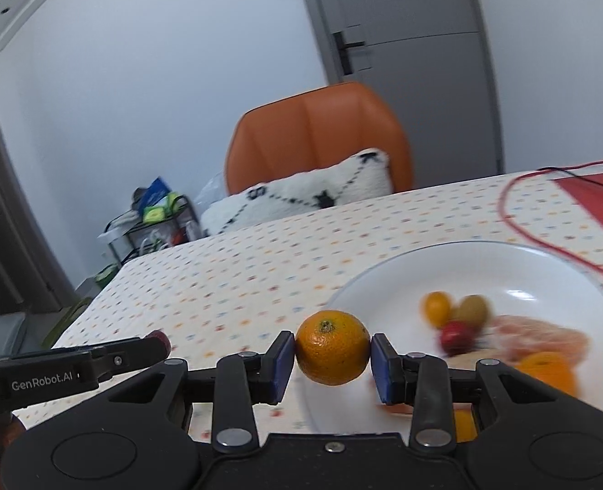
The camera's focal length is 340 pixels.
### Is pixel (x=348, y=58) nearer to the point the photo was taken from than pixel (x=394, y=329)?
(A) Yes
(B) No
(B) No

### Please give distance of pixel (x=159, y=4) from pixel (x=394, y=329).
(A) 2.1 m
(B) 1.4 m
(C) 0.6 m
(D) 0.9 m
(A) 2.1 m

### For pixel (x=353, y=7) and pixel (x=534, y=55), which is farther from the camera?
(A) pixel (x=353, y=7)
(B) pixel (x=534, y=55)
(A) pixel (x=353, y=7)

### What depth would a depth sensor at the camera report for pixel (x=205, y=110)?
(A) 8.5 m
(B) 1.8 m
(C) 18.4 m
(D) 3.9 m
(B) 1.8 m

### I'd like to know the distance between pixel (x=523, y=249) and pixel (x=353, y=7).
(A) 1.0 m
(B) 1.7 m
(B) 1.7 m

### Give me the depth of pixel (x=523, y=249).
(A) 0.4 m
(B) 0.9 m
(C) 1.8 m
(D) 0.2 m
(D) 0.2 m

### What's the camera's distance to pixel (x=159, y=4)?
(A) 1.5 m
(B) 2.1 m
(A) 1.5 m

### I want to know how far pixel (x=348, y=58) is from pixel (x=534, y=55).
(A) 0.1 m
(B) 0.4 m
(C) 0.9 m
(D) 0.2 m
(C) 0.9 m

